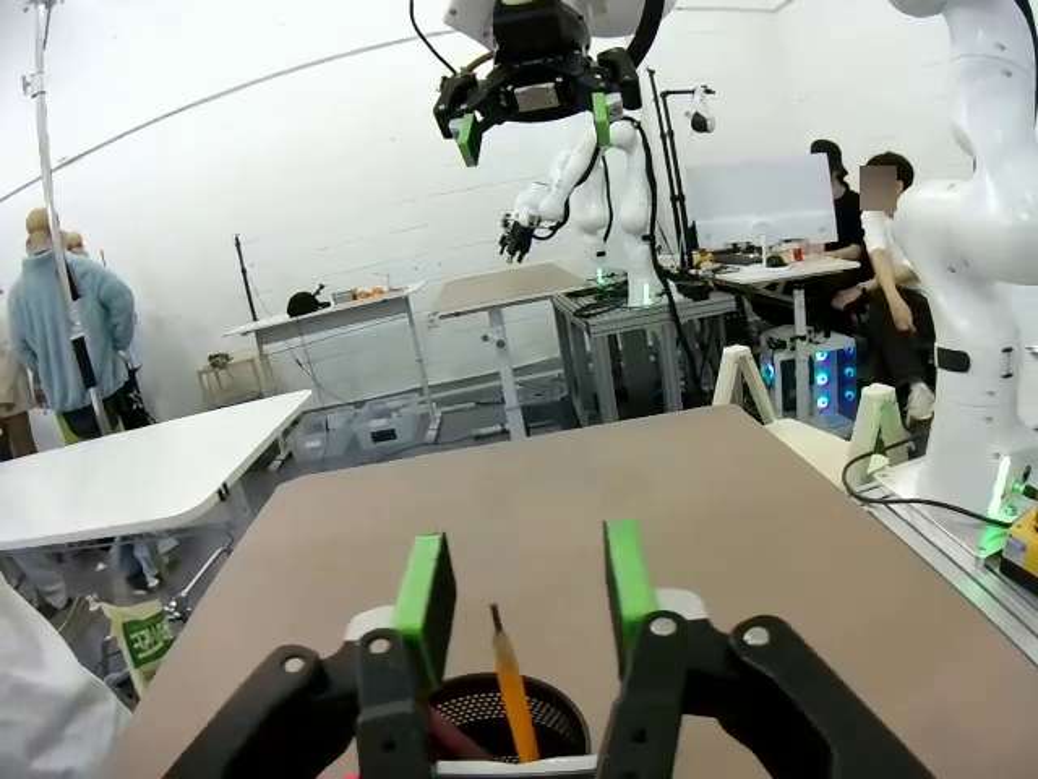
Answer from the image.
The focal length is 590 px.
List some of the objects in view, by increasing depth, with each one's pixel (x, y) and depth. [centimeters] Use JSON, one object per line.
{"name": "white table", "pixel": [162, 477], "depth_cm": 83.0}
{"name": "green white bag", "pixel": [143, 632], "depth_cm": 127.9}
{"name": "white table", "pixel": [758, 276], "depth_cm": 217.0}
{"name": "white computer monitor", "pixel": [767, 202], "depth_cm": 221.2}
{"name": "white table", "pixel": [523, 284], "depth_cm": 245.0}
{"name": "computer tower", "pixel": [832, 359], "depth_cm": 245.7}
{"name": "white table", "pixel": [393, 304], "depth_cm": 323.8}
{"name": "clear plastic bin", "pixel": [393, 422], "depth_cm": 366.2}
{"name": "wooden stool", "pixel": [240, 380], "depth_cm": 374.5}
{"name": "clear plastic bin", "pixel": [318, 434], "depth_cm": 391.7}

